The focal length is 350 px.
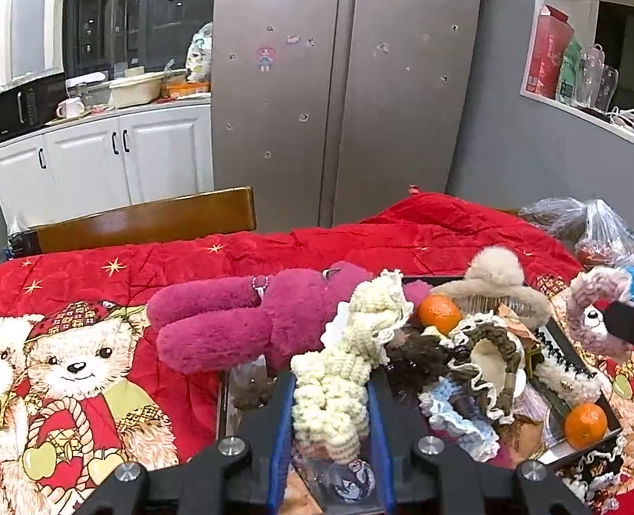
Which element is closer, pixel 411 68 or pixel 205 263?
pixel 205 263

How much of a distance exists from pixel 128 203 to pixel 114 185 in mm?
118

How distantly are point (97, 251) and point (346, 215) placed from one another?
3.327ft

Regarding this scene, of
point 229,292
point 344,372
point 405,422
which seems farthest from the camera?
point 229,292

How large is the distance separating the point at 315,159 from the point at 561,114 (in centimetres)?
82.3

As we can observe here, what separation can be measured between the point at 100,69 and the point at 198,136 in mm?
917

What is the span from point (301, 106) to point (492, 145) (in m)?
0.679

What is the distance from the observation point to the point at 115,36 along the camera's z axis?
4.646ft

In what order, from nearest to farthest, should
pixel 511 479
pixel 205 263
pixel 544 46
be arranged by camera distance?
1. pixel 511 479
2. pixel 205 263
3. pixel 544 46

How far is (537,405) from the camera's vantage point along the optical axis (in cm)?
23.5

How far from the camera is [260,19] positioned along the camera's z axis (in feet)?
2.865

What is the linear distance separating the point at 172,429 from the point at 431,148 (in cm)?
124.9

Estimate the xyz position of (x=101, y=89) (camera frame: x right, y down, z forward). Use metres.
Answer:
(-1.132, -0.912, 1.403)

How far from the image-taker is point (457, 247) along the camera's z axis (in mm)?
453

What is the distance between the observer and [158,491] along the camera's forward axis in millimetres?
59

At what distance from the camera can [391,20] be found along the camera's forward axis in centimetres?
92.3

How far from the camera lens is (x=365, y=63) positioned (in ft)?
3.289

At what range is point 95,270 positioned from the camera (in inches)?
14.23

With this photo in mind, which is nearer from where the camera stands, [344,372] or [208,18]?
[344,372]

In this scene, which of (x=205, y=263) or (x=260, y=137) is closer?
(x=205, y=263)

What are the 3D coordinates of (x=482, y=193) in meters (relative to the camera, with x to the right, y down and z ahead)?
(0.611, -0.251, 1.169)

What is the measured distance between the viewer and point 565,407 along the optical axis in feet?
0.750

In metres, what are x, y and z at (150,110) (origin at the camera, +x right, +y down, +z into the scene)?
(-0.743, -0.672, 1.317)
